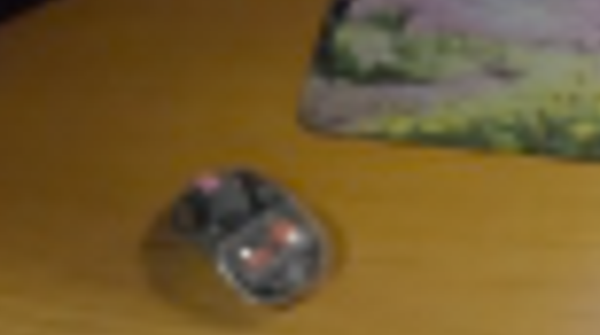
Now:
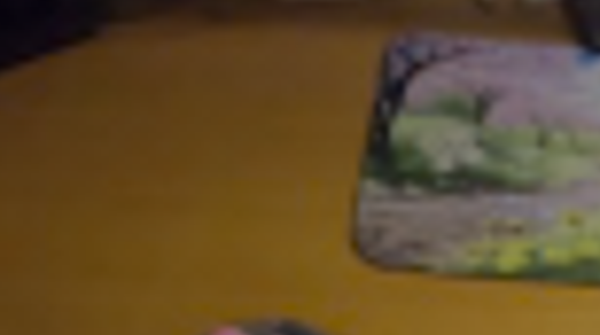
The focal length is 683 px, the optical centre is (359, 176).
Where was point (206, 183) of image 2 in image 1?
[204, 79]
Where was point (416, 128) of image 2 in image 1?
[352, 36]
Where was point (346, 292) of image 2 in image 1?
[290, 149]
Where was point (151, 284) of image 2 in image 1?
[168, 147]
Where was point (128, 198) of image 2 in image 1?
[152, 91]
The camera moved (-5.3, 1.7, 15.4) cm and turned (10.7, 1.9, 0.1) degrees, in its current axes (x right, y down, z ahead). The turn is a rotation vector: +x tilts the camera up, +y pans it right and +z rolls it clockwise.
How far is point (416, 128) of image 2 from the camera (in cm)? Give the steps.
Match in image 1: (352, 36)
Lens distortion: small
Without the rotation = (352, 36) rotated by (-10.7, -1.9, -0.1) degrees = (330, 165)
Disparity in x = 330 − 416 = -86 px
Pixels from centre = 330 − 359 = -29 px
Depth = (focal length × move right − pixels from centre × move ahead) ÷ disparity = (683 × (-5.3) − (-29) × 15.4) ÷ (-86) = (-3619.9 − (-446.6)) ÷ (-86) = -3173.3 ÷ (-86) = 36.9 cm
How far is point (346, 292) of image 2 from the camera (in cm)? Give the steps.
Match in image 1: (290, 149)
Lens distortion: small
Without the rotation = (290, 149) rotated by (-10.7, -1.9, -0.1) degrees = (266, 278)
Disparity in x = 266 − 346 = -80 px
Pixels from centre = 266 − 359 = -93 px
Depth = (focal length × move right − pixels from centre × move ahead) ÷ disparity = (683 × (-5.3) − (-93) × 15.4) ÷ (-80) = (-3619.9 − (-1432.2)) ÷ (-80) = -2187.7 ÷ (-80) = 27.3 cm
